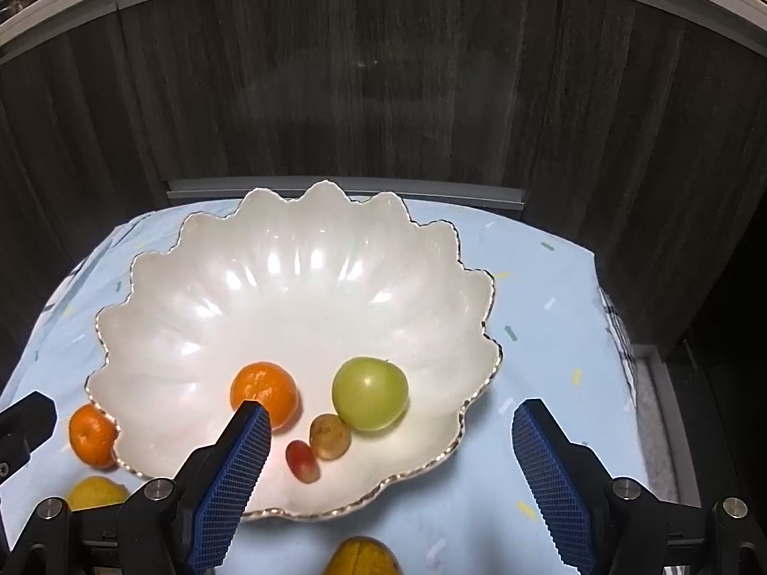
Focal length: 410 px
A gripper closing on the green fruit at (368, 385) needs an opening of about 2 inches.
